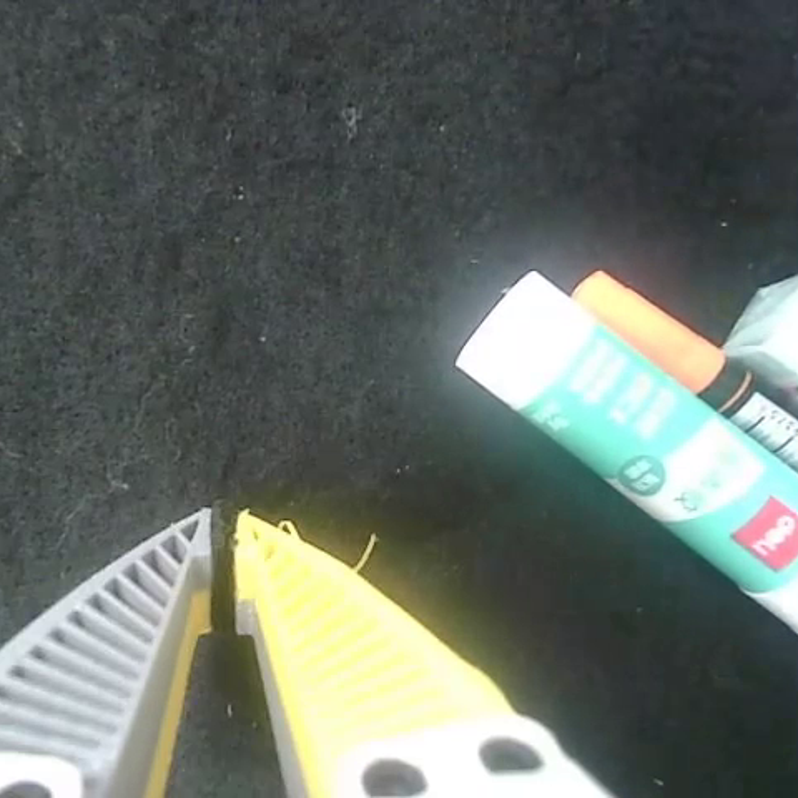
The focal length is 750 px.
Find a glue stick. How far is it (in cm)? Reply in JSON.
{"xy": [541, 353], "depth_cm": 12.4}
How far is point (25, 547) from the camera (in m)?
0.146
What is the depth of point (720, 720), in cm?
13.8
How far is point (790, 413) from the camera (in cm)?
13.2
